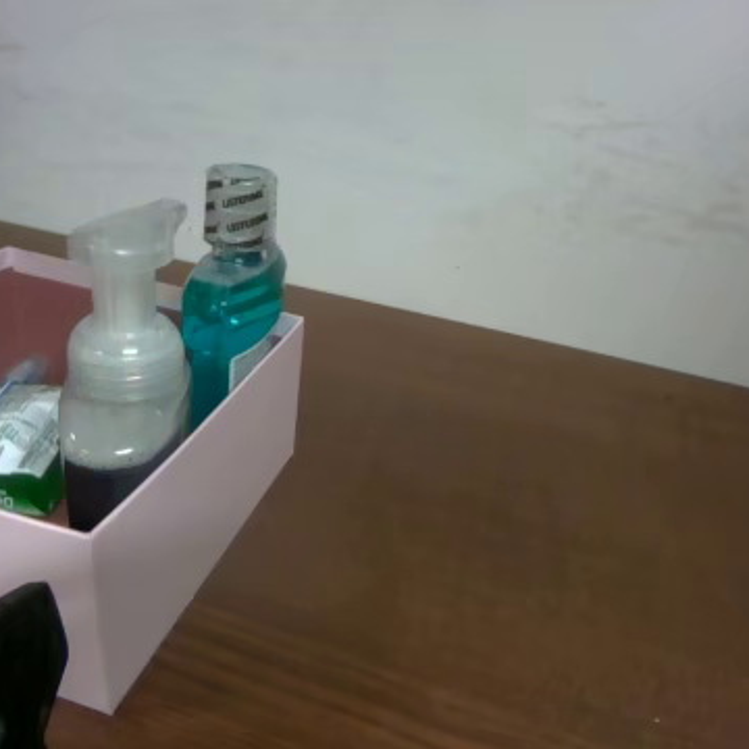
How far am I from the teal mouthwash bottle, measured at the fingertips?
A. 659 mm B. 227 mm C. 387 mm
B
